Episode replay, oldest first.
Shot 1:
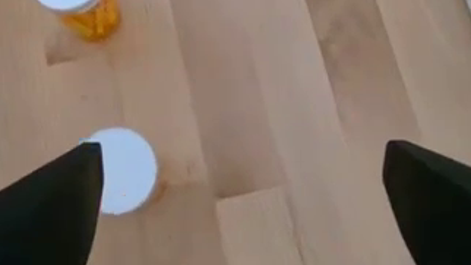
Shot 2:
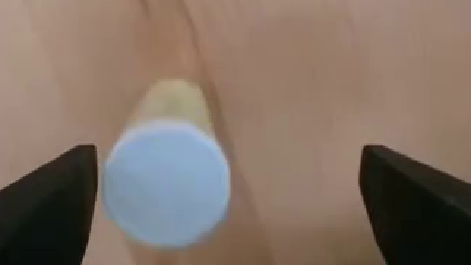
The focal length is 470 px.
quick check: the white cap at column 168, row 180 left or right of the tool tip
Left
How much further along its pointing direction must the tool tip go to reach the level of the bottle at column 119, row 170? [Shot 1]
12.1 cm
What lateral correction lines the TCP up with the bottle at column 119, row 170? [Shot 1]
5.2 cm to the left
